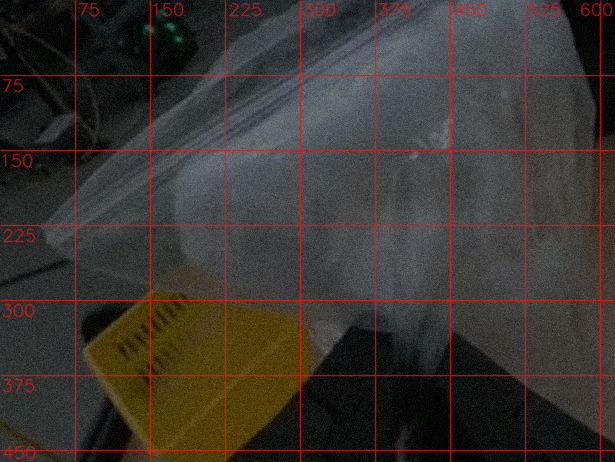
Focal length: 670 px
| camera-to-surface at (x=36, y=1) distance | 447.5 centimetres |
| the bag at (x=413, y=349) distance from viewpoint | 9.0 centimetres |
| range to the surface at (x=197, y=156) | 10.4 centimetres |
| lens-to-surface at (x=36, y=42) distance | 443.6 centimetres |
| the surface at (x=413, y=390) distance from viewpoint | 9.0 centimetres |
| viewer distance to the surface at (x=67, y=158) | 434.9 centimetres |
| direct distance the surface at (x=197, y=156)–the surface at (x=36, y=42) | 483.9 centimetres |
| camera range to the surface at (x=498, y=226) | 11.0 centimetres |
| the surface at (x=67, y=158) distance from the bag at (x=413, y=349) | 456.0 centimetres |
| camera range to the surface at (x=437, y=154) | 10.6 centimetres |
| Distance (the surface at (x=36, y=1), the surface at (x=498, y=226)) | 497.9 centimetres |
